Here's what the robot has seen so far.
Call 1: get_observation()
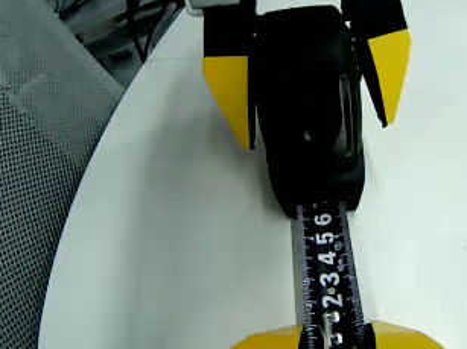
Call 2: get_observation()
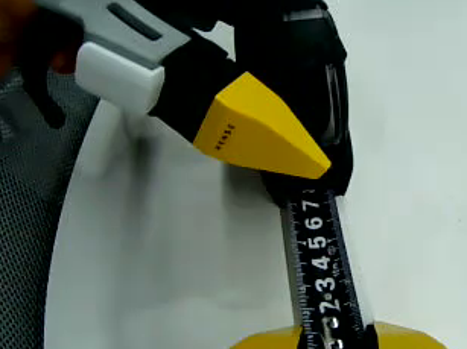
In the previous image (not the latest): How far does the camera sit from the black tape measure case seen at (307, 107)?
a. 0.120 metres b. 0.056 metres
a.
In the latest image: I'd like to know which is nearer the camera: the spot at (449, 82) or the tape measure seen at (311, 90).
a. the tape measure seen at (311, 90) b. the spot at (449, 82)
a.
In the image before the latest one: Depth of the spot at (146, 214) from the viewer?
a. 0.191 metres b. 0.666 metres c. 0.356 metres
a.
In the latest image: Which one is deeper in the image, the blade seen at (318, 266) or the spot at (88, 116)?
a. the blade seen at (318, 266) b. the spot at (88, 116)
b.
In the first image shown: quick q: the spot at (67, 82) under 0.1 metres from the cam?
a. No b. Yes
a.
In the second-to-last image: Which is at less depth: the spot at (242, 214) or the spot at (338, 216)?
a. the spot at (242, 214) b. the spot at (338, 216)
b.
